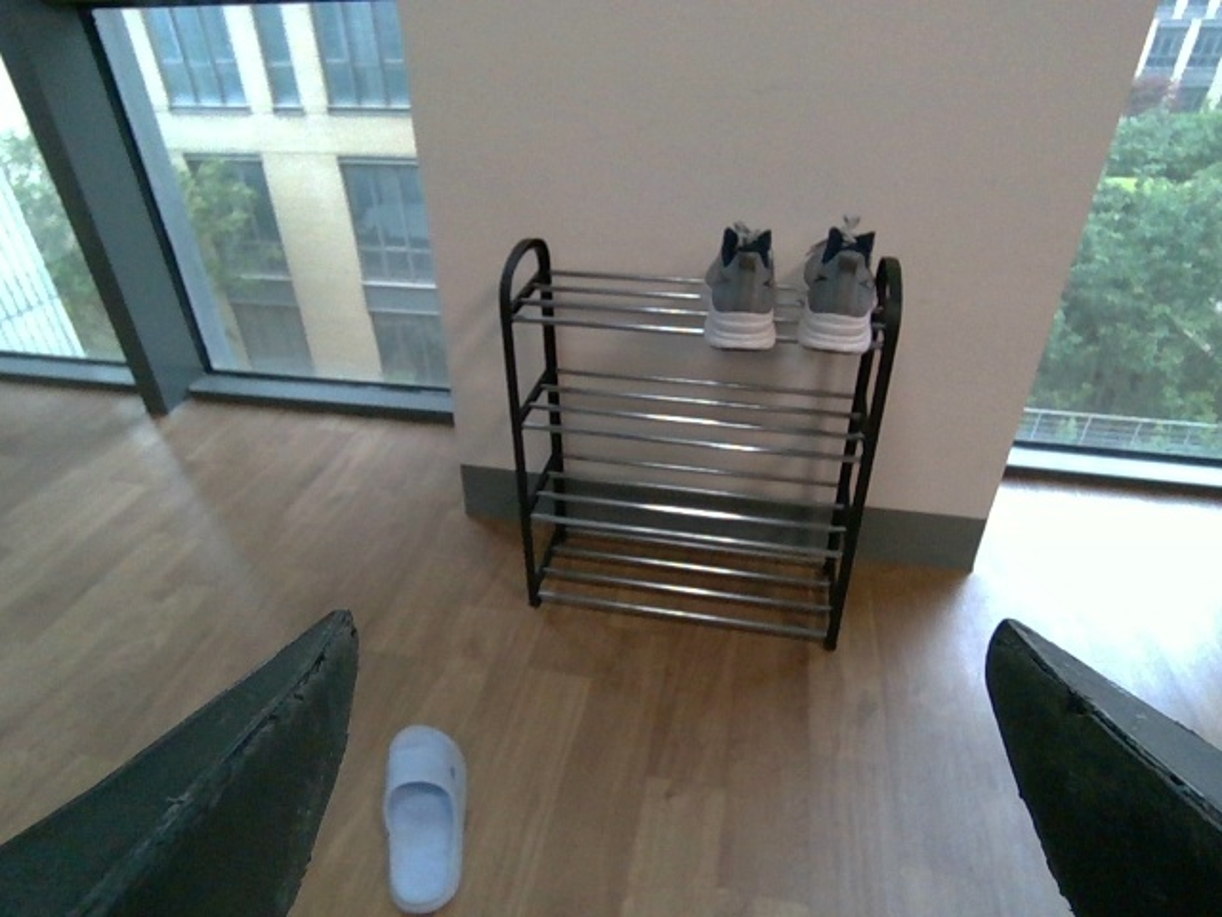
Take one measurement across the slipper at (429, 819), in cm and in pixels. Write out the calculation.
True size ≈ 9.2 cm
Edge pixels: (384, 818), (464, 821)
Apparent size = √((464 - 384)² + (821 - 818)²) = 80 px
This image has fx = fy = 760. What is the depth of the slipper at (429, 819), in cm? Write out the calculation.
Depth = focal length · true size / apparent size = 760 · 9.2 / 80 = 87.4 cm
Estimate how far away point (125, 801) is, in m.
0.066
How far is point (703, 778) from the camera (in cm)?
92.0
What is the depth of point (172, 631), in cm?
117.5
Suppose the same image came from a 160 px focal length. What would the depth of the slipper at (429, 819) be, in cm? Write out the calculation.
Depth = focal length · true size / apparent size = 160 · 9.2 / 80 = 18.4 cm
